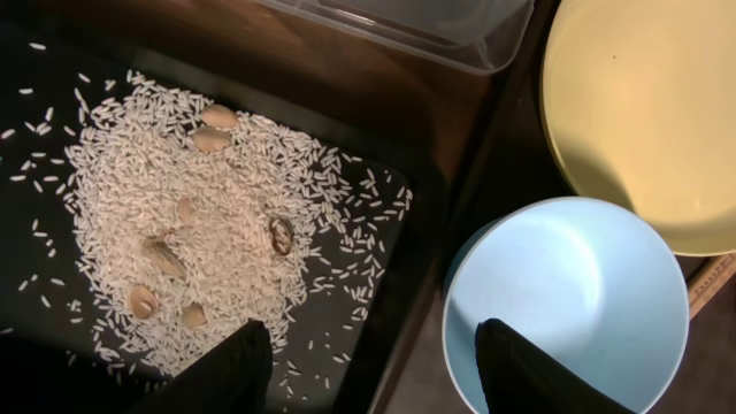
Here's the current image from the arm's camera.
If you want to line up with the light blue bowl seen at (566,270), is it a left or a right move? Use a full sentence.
Compared with the jaws, the light blue bowl seen at (566,270) is off to the right.
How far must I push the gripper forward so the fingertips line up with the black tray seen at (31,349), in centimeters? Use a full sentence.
The approach-axis offset between the TCP and the black tray seen at (31,349) is 7.6 cm.
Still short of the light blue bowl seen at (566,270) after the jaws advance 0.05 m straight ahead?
yes
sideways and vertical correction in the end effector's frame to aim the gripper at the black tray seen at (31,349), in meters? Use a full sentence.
To line the gripper up with the black tray seen at (31,349) in its own frame, it should move 0.185 m to the left and 0.086 m down.
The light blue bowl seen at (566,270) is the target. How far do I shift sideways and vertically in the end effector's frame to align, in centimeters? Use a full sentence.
The sideways and vertical offset from the gripper's axis to the light blue bowl seen at (566,270) is 11.5 cm to the right and 5.7 cm down.
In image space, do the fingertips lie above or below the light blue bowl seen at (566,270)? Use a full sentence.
In the image, the fingertips are below the light blue bowl seen at (566,270).
